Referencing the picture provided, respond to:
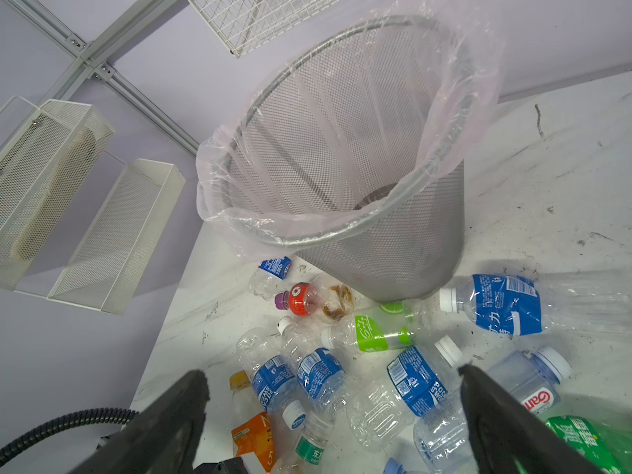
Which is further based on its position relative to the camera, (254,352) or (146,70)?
(146,70)

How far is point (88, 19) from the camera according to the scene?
22.28 inches

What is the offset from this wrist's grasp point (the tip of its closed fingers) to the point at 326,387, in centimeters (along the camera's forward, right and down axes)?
(27.8, 1.2, 14.6)

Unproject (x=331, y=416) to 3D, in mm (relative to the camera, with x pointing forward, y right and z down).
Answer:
(405, 25, 251)

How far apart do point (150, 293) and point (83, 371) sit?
192 mm

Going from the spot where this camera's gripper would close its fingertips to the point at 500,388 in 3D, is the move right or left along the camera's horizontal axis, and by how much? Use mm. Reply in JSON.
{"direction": "right", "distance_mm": 50}

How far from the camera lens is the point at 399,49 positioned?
0.292 metres

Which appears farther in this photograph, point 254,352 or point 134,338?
point 134,338

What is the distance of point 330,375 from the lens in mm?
386

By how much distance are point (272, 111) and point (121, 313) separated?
501 millimetres

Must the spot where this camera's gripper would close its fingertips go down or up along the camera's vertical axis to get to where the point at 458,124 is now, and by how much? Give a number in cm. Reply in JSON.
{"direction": "up", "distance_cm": 12.2}

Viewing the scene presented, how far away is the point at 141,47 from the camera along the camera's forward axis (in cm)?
59.3

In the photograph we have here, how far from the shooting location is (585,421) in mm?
251

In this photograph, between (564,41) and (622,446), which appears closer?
(622,446)

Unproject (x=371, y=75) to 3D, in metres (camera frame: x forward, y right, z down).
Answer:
(0.339, 0.073, -0.198)

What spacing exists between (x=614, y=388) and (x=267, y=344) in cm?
48.4

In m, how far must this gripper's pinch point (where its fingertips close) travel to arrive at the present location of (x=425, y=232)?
0.211

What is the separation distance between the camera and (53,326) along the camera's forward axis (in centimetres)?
58.5

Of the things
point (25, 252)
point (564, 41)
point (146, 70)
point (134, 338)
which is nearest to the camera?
point (564, 41)

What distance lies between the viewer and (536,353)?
28.9 centimetres

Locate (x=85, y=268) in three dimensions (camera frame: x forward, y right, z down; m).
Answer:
(0.610, -0.500, 0.062)

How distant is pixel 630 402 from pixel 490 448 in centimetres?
34.7

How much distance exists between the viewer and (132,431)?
0.071 meters

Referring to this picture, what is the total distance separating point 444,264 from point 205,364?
52.0 cm

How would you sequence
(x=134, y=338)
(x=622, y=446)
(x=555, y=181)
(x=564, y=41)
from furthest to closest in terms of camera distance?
(x=134, y=338) > (x=564, y=41) > (x=555, y=181) > (x=622, y=446)

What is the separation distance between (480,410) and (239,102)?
73.1cm

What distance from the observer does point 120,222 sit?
2.149 feet
